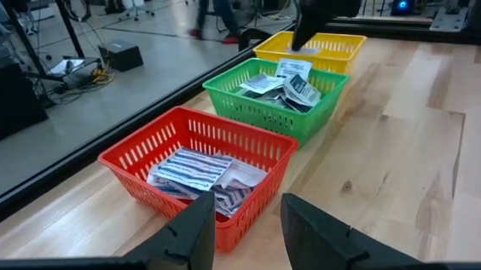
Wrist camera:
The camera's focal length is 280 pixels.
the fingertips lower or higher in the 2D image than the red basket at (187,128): lower
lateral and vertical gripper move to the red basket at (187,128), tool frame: 5.5 centimeters to the left; 2.4 centimeters down
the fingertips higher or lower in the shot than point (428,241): higher
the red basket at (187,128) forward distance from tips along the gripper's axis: 21.6 centimeters
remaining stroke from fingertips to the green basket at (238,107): 24.4 centimeters
